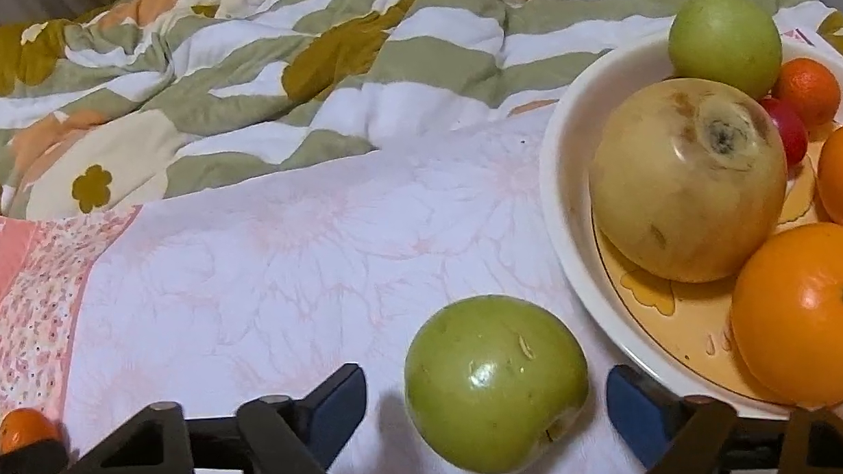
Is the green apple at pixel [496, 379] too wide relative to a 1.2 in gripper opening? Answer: yes
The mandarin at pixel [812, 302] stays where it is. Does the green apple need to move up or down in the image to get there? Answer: up
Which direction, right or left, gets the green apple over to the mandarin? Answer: right
